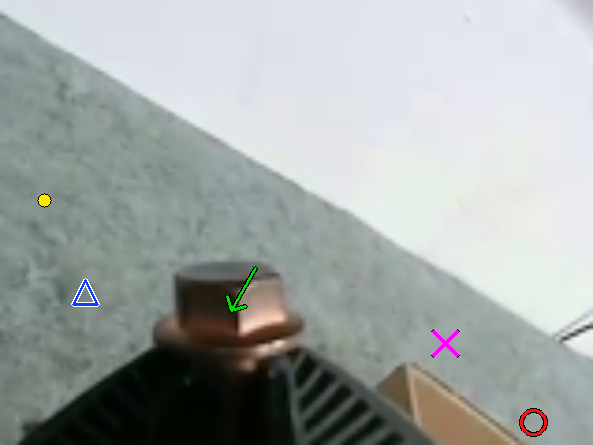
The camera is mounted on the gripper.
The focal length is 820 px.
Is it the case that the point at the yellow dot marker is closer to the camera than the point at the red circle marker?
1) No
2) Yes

2

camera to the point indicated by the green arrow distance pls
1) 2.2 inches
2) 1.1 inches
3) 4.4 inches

3

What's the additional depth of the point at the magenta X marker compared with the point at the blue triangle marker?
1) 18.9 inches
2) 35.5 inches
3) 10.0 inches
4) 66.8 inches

3

